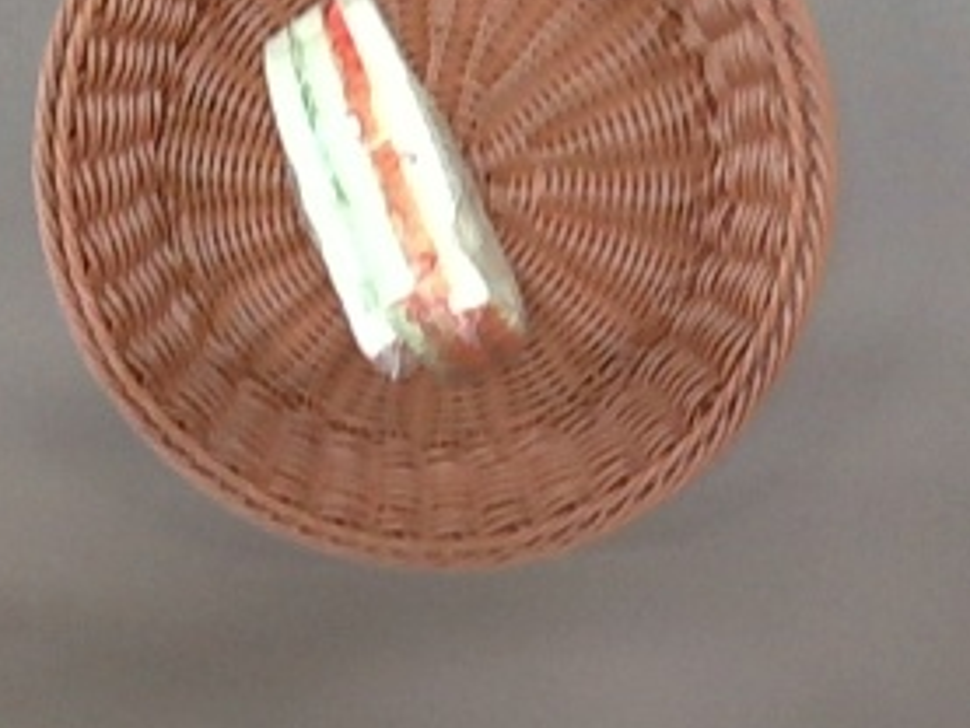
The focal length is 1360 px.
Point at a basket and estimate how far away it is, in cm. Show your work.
Location: (604, 22)
Opposite edges: (36, 159), (831, 159)
Size in pixels = 831 - 36 = 795 px
Physical size ≈ 28.9 cm
Depth = focal length * physical size / size in pixels = 1360 * 28.9 / 795 = 49.4 cm
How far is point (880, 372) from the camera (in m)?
0.572
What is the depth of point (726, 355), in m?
0.525
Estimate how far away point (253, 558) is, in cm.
60.0
